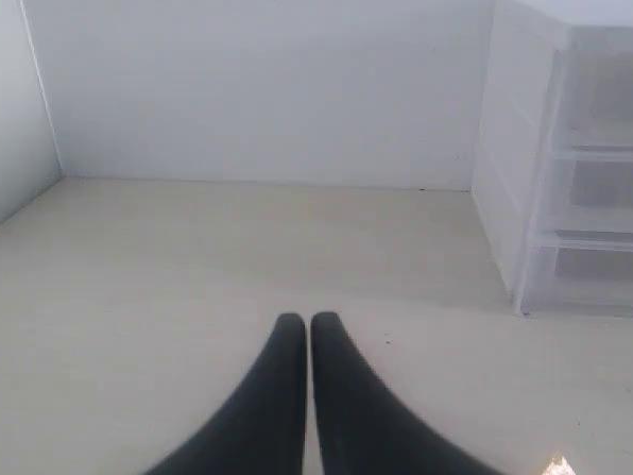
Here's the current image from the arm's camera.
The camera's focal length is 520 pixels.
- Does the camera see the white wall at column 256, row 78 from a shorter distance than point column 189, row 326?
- No.
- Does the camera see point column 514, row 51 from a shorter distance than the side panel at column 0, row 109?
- Yes.
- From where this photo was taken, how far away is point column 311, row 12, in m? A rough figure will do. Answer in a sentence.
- The camera is separated from point column 311, row 12 by 0.60 m.
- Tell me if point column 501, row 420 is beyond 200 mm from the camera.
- Yes.
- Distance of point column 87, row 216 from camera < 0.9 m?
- Yes.
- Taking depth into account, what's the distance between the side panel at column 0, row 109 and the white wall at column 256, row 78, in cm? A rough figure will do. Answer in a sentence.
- Between the side panel at column 0, row 109 and the white wall at column 256, row 78, the distance is 31 cm.
